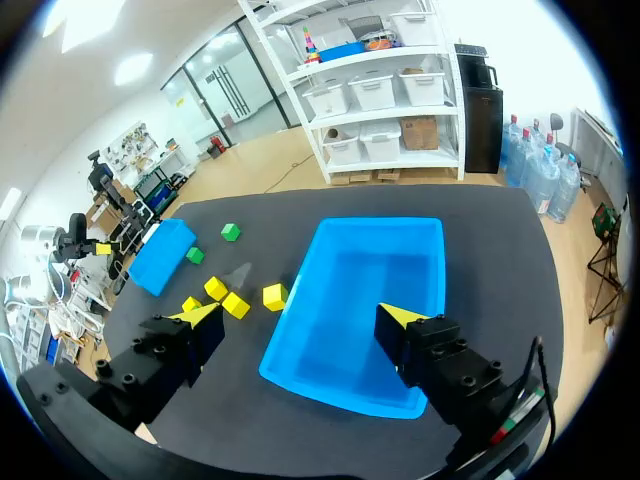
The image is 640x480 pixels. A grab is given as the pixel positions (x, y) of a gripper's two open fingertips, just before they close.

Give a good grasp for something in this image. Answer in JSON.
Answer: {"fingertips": [[191, 266], [204, 250]]}

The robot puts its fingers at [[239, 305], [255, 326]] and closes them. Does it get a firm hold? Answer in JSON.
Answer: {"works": false, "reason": "finger_hits_object"}

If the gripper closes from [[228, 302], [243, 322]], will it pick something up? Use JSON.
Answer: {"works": true}

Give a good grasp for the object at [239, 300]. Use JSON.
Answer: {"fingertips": [[224, 321], [252, 291]]}

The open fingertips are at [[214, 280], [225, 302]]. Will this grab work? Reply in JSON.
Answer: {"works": true}

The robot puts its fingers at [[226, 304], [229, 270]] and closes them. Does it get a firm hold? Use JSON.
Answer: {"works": false, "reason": "slips"}

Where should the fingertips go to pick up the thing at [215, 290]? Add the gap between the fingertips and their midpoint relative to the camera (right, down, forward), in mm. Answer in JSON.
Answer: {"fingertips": [[210, 299], [228, 281]], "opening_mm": 54, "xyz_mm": [-176, 115, 386]}

